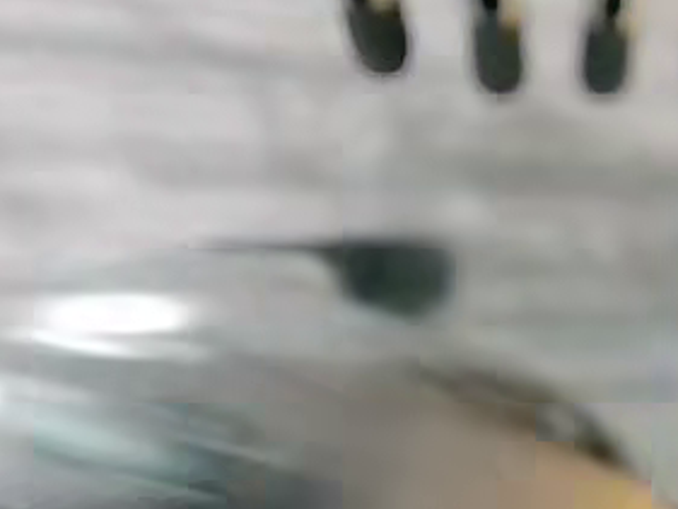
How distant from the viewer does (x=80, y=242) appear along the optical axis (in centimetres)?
55.1

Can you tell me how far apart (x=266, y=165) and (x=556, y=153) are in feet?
0.725

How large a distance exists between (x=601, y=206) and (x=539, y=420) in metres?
0.422

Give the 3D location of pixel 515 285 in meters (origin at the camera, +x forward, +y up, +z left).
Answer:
(0.557, -0.025, -0.136)

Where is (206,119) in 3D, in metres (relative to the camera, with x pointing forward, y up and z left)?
(0.556, 0.097, 0.090)

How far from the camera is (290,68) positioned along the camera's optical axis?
0.560 m

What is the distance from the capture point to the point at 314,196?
1.822ft

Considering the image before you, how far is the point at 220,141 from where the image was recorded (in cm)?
55.5

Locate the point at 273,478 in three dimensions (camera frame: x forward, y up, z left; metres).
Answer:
(0.161, -0.046, 0.012)

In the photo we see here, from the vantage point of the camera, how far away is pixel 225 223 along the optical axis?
0.553 m

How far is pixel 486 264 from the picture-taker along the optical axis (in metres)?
0.558

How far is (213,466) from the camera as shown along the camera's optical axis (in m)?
0.177

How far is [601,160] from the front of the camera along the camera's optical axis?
560 mm

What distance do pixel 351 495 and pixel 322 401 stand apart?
40mm

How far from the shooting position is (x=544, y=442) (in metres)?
0.162
